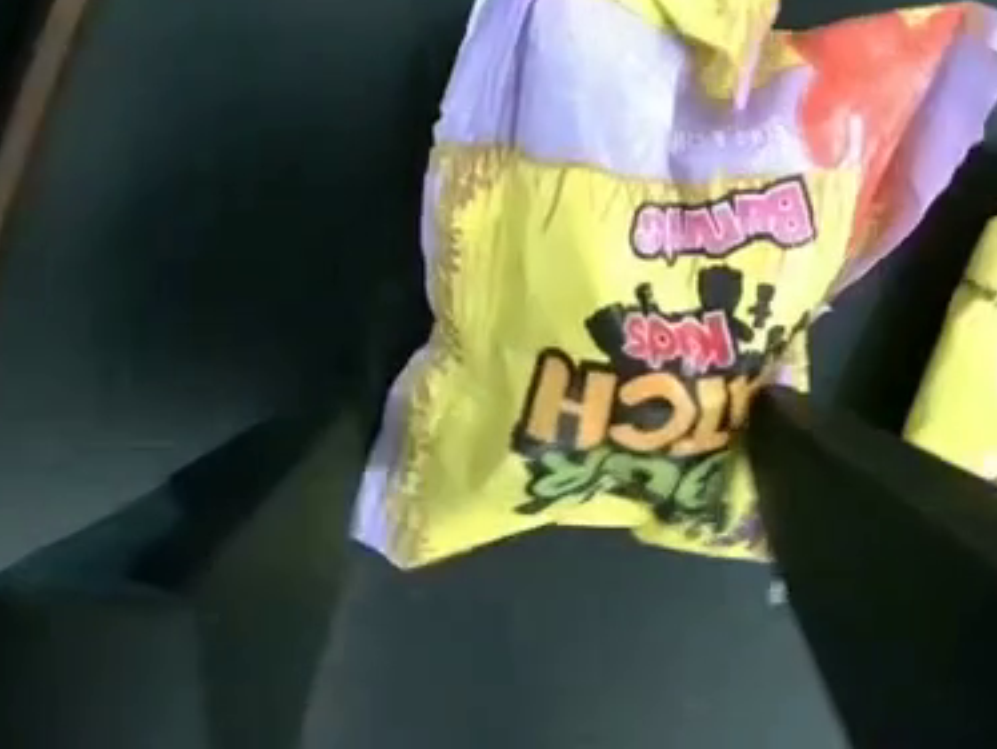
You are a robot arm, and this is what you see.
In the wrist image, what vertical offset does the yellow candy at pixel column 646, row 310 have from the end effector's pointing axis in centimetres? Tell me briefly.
Approximately 2.0 cm up.
